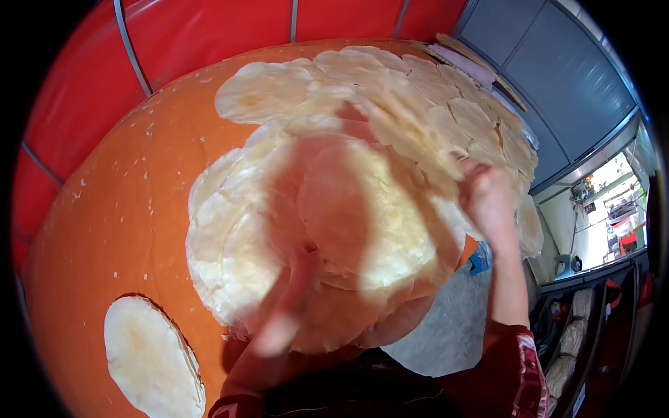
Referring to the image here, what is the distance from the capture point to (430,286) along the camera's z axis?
44.1cm

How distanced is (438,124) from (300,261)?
2.603 ft

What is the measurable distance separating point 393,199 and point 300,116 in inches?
14.69

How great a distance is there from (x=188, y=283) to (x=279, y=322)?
266 mm

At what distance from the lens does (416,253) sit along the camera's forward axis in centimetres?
47.6

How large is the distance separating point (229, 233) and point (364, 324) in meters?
0.343

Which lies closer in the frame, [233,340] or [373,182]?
[233,340]

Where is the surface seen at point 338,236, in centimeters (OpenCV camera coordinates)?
(0.2, 2.5, 46.3)

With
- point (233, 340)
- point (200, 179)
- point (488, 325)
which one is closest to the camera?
point (488, 325)

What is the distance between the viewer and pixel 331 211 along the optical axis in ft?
1.571

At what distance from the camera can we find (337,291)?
0.421m

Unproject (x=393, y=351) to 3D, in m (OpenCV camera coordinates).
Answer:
(0.363, 0.822, 1.185)

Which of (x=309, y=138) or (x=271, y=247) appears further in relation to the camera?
(x=309, y=138)

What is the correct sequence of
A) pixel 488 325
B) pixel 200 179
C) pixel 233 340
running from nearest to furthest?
pixel 488 325, pixel 233 340, pixel 200 179

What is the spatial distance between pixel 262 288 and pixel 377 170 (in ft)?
1.314

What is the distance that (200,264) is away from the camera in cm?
39.0

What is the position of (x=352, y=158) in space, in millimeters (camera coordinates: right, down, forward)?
(37, -173, 535)

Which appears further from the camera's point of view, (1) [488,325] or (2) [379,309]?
(2) [379,309]

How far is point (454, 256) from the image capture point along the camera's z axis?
0.504 meters

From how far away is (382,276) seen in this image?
0.444 m

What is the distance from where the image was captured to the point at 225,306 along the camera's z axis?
38.0cm

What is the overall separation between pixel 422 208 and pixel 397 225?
0.101m

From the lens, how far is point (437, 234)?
51.2 cm
